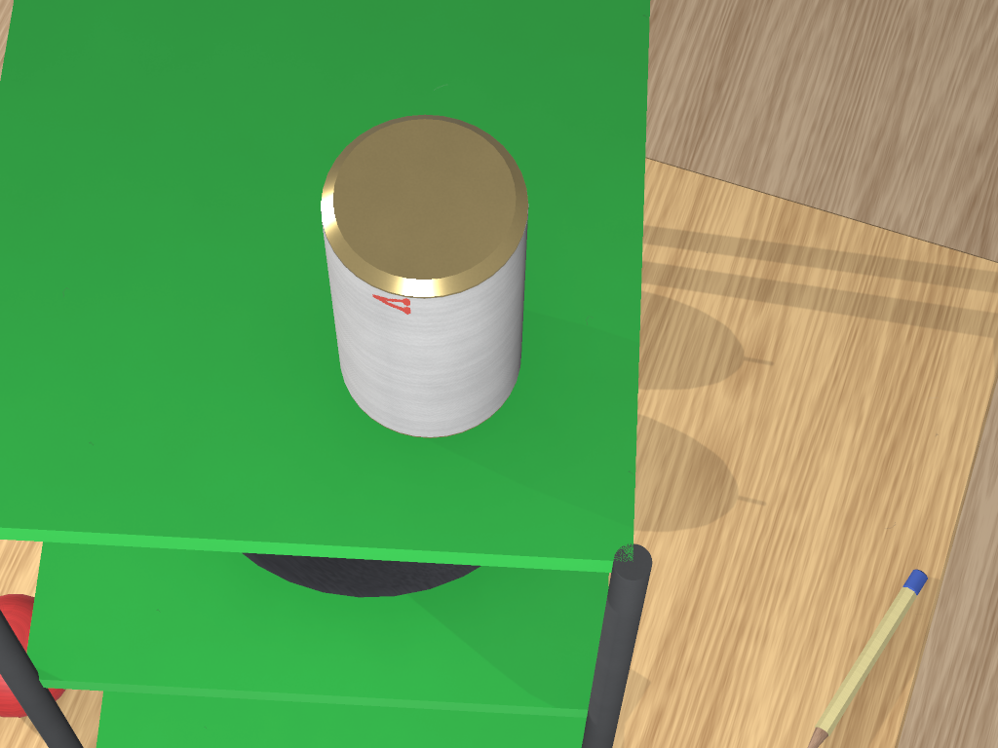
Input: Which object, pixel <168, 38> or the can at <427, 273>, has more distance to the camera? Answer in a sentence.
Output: Pixel <168, 38> is further away.
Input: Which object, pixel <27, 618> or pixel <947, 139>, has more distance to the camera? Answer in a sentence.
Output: Pixel <947, 139> is further away.
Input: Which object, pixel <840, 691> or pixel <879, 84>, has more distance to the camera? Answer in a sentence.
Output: Pixel <879, 84> is further away.
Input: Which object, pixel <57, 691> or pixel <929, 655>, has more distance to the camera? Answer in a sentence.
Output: Pixel <929, 655> is further away.
